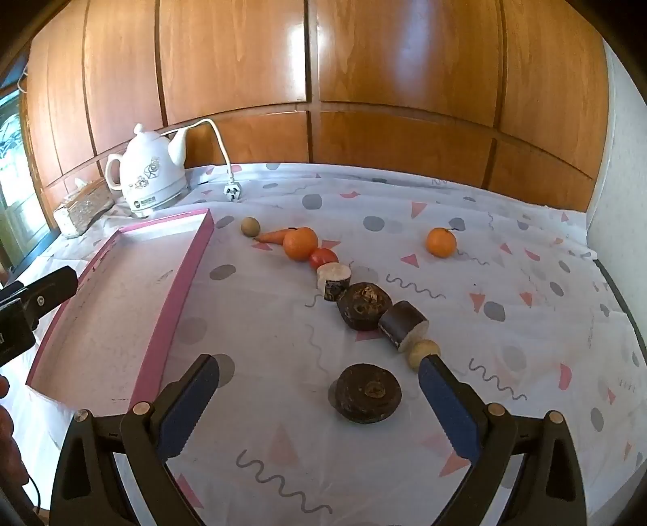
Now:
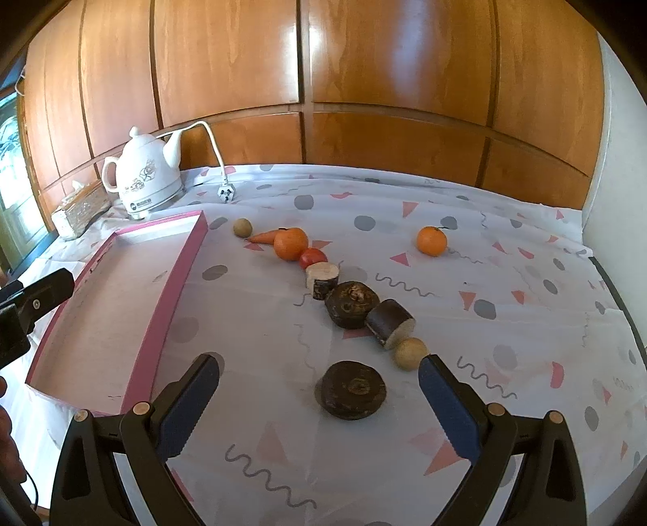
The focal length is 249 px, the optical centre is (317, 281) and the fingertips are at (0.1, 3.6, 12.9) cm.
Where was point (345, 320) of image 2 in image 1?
[358, 322]
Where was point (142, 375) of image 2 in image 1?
[148, 377]
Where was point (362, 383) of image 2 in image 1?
[378, 386]
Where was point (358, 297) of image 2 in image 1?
[371, 299]
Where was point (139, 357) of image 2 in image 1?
[146, 358]
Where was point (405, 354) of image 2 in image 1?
[419, 356]
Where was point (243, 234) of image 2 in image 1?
[251, 234]
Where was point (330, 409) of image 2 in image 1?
[346, 412]
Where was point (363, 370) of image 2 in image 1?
[378, 373]
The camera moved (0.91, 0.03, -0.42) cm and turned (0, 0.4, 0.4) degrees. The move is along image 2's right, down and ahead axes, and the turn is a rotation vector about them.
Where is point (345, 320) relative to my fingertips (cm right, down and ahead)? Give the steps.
In image 1: (358, 322)
Lens distortion: small
Corrected for the turn = (358, 322) rotated by (0, -0.4, -0.4) degrees = (357, 322)
Parallax in x = 357 − 345 = 12 px
Pixels from centre = 357 − 317 = 40 px
Depth = (focal length × move right − pixels from centre × move ahead) ÷ parallax = (249 × 0.91 − 40 × (-0.42)) ÷ 12 = (226.59 − (-16.8)) ÷ 12 = 243.39 ÷ 12 = 20.3 cm
Right of the camera = (x − centre x) × depth ÷ focal length = (345 − 317) × 20.3 ÷ 249 = 2.3 cm
Down from the camera = (y − centre y) × depth ÷ focal length = (320 − 281) × 20.3 ÷ 249 = 3.2 cm
Offset = (right, down, depth) − fingertips = (2.3, 3.2, 20.3) − (0.1, 3.6, 12.9) = (2.2, -0.4, 7.4) cm
Would the fingertips close on that exact spot? no
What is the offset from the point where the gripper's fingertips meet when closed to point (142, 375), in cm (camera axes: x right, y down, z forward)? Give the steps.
In image 1: (148, 377)
Lens distortion: too large to triangulate
Depth by eye ≈ 14.6 cm
Right of the camera ≈ -13.5 cm
Down from the camera ≈ 7.1 cm
Offset = (right, down, depth) − fingertips = (-13.5, 7.1, 14.6) − (0.1, 3.6, 12.9) = (-13.6, 3.5, 1.7) cm
Would the fingertips close on that exact spot? no
